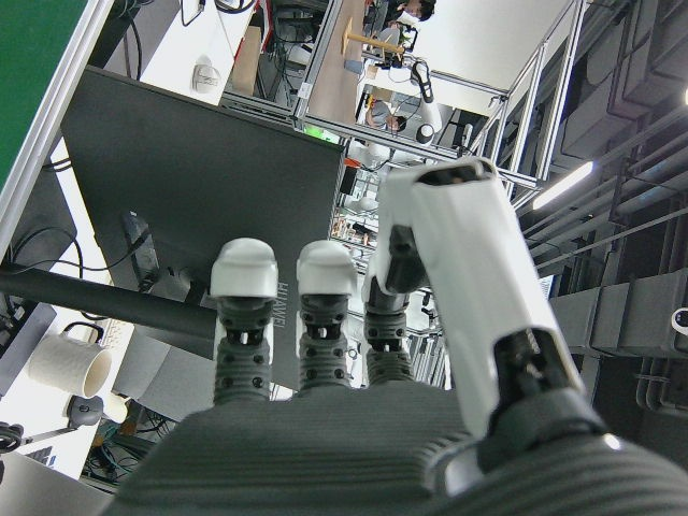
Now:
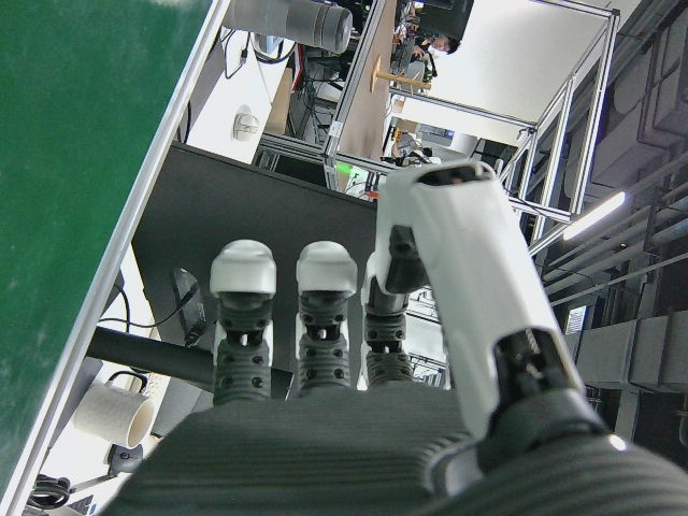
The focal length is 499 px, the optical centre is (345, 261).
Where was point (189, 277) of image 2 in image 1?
[140, 222]
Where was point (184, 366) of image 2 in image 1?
[135, 309]
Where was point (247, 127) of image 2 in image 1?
[207, 78]
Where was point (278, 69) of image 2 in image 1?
[241, 20]
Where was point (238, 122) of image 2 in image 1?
[197, 72]
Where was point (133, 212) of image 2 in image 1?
[51, 117]
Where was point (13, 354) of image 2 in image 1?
out of view
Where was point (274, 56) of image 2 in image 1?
[236, 6]
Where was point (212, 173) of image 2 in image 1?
[155, 107]
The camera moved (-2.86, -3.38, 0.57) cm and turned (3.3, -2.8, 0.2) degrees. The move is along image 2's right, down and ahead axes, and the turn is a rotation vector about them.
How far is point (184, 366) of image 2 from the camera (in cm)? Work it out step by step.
In image 1: (135, 309)
Lens distortion: small
With the camera's turn undone = (135, 309) rotated by (-3.3, 2.8, -0.2) degrees = (162, 338)
Shift in y = 338 - 366 = -28 px
Pixels from centre = 338 - 261 = 77 px
Depth = (focal length · move down - pixels from centre · move ahead) / shift = (499 · (-3.38) - 77 · 0.57) / (-28) = (-1686.62 - 43.89) / (-28) = -1730.51 / (-28) = 61.8 cm
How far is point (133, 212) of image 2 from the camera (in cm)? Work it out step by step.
In image 1: (51, 117)
Lens distortion: small
With the camera's turn undone = (51, 117) rotated by (-3.3, 2.8, -0.2) degrees = (86, 152)
Shift in y = 152 - 212 = -60 px
Pixels from centre = 152 - 261 = -109 px
Depth = (focal length · move down - pixels from centre · move ahead) / shift = (499 · (-3.38) - (-109) · 0.57) / (-60) = (-1686.62 - (-62.13)) / (-60) = -1624.49 / (-60) = 27.1 cm
